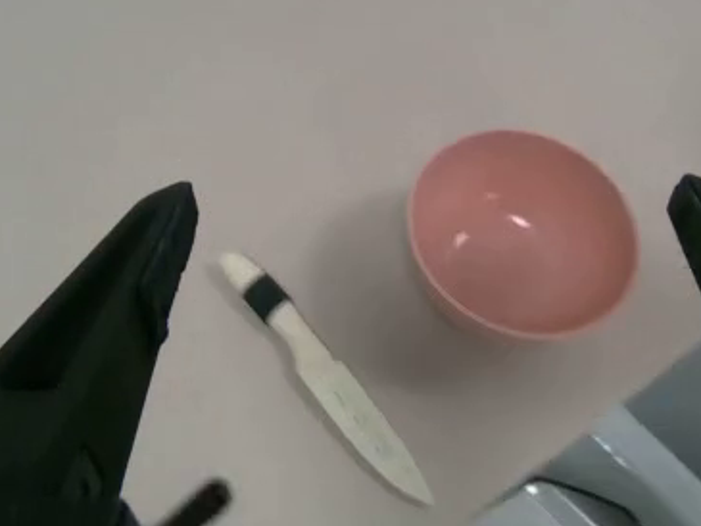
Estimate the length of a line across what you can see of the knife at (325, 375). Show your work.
Physical span ≈ 20.1 cm
Edges: (234, 253), (420, 502)
Span in the image = √((420 − 234)² + (502 − 253)²) = 311 px
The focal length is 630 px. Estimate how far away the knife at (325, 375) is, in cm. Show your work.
Depth = focal length × physical span / span in the image = 630 × 20.1 / 311 = 40.7 cm
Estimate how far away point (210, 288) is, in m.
0.43
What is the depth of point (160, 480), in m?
0.37
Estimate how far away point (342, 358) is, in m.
0.41
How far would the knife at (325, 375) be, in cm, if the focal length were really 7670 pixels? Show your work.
Depth = focal length × physical span / span in the image = 7670 × 20.1 / 311 = 495.7 cm
